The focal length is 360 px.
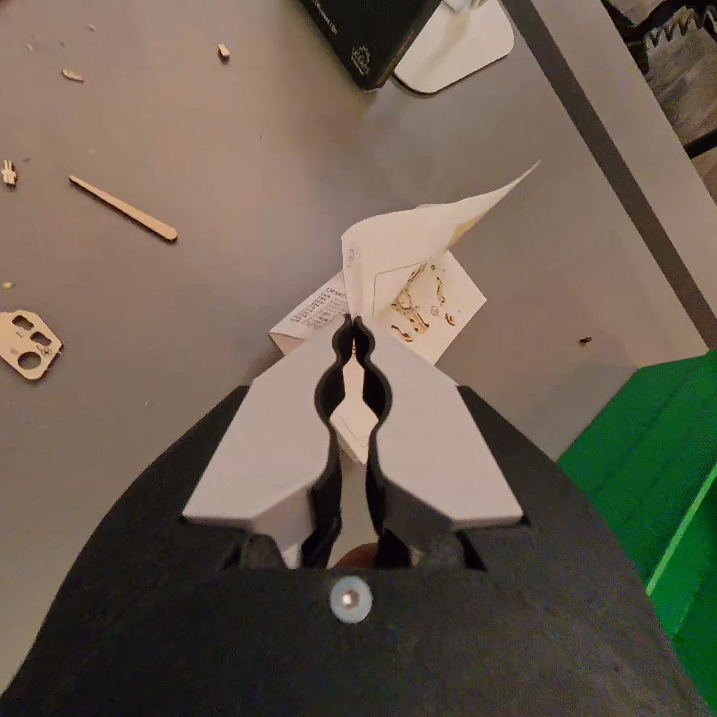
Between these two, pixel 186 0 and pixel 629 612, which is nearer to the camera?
pixel 629 612

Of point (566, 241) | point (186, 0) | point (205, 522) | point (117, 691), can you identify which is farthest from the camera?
point (566, 241)

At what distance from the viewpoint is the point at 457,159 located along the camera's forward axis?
11.30 inches

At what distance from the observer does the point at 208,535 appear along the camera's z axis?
61mm

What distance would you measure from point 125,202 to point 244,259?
6.4 centimetres

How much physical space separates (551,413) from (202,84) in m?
0.33

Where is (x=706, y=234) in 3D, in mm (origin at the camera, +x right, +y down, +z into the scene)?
(428, -154, 442)

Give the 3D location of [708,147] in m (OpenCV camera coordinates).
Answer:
(1.393, -0.842, 1.426)

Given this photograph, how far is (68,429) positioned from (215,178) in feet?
0.50

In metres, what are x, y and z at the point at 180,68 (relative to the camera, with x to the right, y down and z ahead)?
(-0.104, -0.170, 0.205)

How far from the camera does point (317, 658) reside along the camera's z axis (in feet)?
0.15

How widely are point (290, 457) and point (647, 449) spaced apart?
259 millimetres

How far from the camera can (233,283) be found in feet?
0.66

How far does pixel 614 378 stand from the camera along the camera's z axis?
0.33 metres

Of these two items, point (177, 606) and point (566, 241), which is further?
point (566, 241)

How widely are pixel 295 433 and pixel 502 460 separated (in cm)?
4.5

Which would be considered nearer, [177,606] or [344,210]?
[177,606]

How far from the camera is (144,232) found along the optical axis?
18.6cm

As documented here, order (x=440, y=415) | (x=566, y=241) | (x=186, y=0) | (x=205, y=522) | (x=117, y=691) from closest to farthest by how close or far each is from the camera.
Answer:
(x=117, y=691)
(x=205, y=522)
(x=440, y=415)
(x=186, y=0)
(x=566, y=241)

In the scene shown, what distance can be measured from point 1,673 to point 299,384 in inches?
7.05

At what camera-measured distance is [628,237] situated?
0.37m

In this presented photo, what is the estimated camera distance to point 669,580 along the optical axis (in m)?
0.31

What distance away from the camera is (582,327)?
321mm
